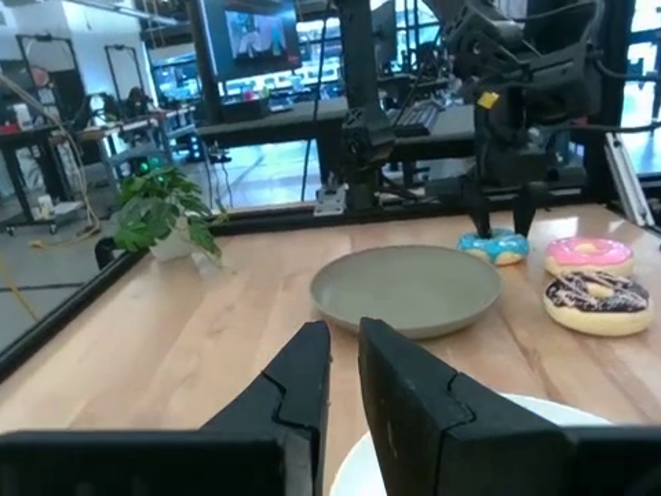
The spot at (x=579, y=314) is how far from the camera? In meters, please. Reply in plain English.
The distance from the camera to the spot at (x=579, y=314) is 0.399 m.
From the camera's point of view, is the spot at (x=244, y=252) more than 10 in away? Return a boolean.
true
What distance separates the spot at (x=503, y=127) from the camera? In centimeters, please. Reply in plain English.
The spot at (x=503, y=127) appears at a camera distance of 51.8 cm.
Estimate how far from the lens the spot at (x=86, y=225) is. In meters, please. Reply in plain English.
The z-distance from the camera to the spot at (x=86, y=225) is 3.642 m.
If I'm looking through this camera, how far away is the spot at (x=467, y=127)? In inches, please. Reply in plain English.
The distance between the lens and the spot at (x=467, y=127) is 47.0 in.
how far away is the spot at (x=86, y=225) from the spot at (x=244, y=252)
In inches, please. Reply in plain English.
The vector from the spot at (x=244, y=252) to the spot at (x=86, y=225) has a length of 140.1 in.
